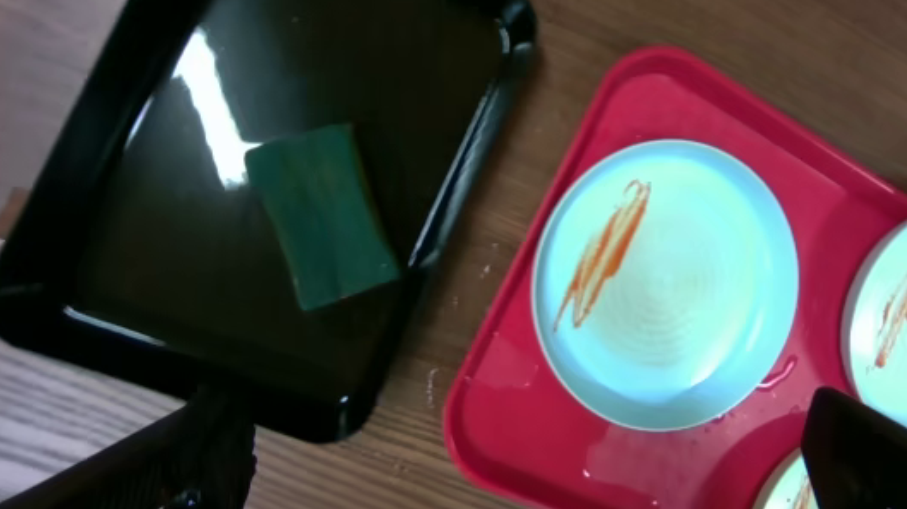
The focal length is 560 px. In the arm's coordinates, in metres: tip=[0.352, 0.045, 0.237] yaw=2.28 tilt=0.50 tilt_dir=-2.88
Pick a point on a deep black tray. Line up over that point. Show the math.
Deep black tray: pixel (307, 23)
Going straight down, the gripper lands at: (436, 281)
Offset right in the picture ≈ -0.071 m
Offset up in the picture ≈ 0.146 m
Picture right, in the arm's axes = (cos(yaw), sin(yaw)) = (cos(2.28), sin(2.28)) = (-0.651, 0.759)
Picture up, in the arm's axes = (-sin(yaw), cos(yaw)) = (-0.759, -0.651)
Move = offset right × picture right + offset up × picture up = -0.071 × (-0.651, 0.759) + 0.146 × (-0.759, -0.651) = (-0.065, -0.149) m
New position = tip + move = (0.352, 0.045) + (-0.065, -0.149) = (0.287, -0.104) m
Distance to move = √((-0.065)² + (-0.149)²) = 0.163 m
Already lined up (within 0.02 m)? 0.163 ≥ 0.02, so no
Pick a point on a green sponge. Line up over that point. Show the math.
Green sponge: pixel (307, 179)
Going straight down, the gripper lands at: (436, 281)
Offset right in the picture ≈ -0.066 m
Offset up in the picture ≈ 0.054 m
Picture right, in the arm's axes = (cos(yaw), sin(yaw)) = (cos(2.28), sin(2.28)) = (-0.651, 0.759)
Picture up, in the arm's axes = (-sin(yaw), cos(yaw)) = (-0.759, -0.651)
Move = offset right × picture right + offset up × picture up = -0.066 × (-0.651, 0.759) + 0.054 × (-0.759, -0.651) = (0.002, -0.085) m
New position = tip + move = (0.352, 0.045) + (0.002, -0.085) = (0.354, -0.040) m
Distance to move = √(0.002² + (-0.085)²) = 0.085 m
Already lined up (within 0.02 m)? 0.085 ≥ 0.02, so no
